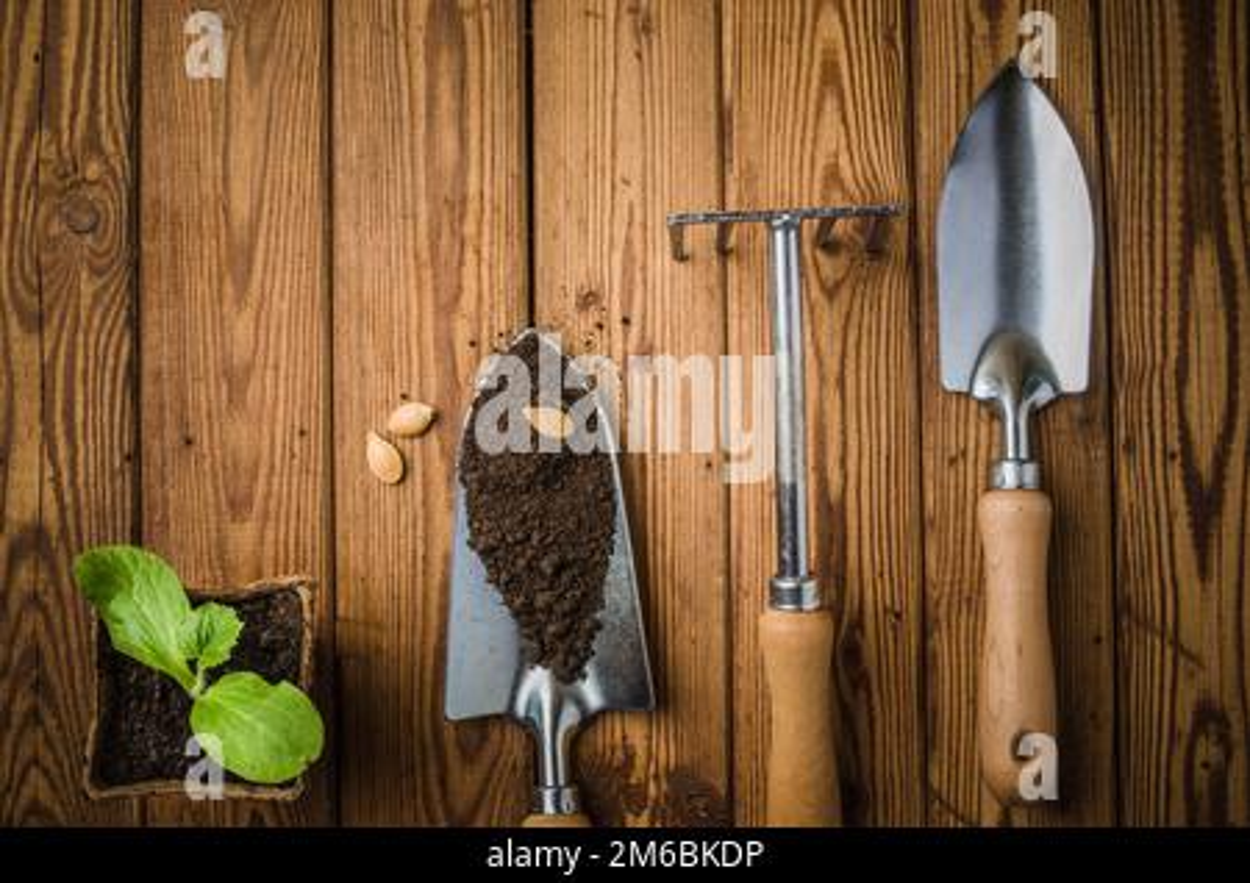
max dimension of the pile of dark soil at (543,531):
144 mm
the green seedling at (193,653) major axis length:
118 mm
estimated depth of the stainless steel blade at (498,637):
612 mm
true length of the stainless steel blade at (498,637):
161 mm
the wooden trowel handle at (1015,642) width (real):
25 mm
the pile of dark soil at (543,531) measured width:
62 mm
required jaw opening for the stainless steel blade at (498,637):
83 mm
